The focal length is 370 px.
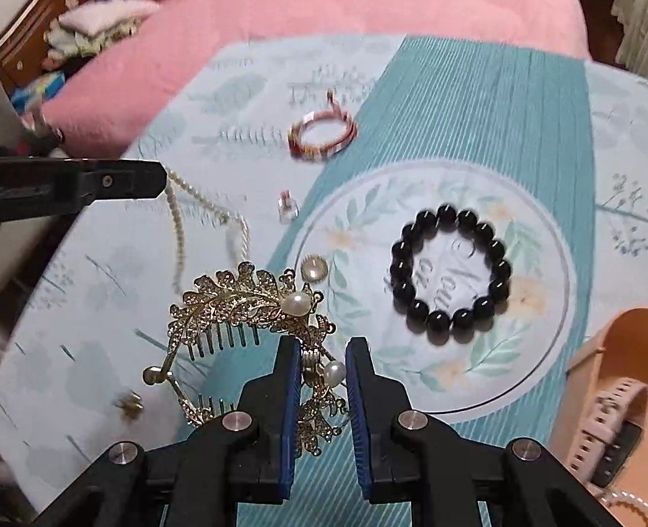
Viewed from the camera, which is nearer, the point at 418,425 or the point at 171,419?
the point at 418,425

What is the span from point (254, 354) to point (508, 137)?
276 millimetres

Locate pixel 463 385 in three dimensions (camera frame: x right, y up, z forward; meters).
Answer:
(0.083, -0.072, 0.204)

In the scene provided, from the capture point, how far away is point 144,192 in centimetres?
15.7

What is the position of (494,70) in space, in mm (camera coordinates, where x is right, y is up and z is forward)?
(188, 211, 340)

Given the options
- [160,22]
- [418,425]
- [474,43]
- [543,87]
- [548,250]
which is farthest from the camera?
[160,22]

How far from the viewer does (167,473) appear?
0.206ft

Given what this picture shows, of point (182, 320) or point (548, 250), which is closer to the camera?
point (182, 320)

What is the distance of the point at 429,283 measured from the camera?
0.241 metres

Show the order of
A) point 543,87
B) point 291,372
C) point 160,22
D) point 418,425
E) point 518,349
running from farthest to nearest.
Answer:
point 160,22
point 543,87
point 518,349
point 291,372
point 418,425

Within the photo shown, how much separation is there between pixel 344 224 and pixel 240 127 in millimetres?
190

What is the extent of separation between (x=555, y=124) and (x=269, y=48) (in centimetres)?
40.1

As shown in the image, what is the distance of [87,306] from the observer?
0.311m

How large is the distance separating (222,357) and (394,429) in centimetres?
20.0

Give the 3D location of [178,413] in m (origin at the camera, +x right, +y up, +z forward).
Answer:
(-0.103, -0.107, 0.236)

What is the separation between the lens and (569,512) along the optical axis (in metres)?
0.045

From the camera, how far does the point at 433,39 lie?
1.296 ft

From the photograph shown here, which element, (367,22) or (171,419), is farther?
(367,22)

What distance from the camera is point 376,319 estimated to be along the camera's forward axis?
23.9cm

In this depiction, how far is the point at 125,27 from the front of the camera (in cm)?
122.5

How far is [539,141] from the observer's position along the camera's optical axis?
278 millimetres

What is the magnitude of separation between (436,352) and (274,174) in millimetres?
209

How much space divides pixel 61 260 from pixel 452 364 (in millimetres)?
417
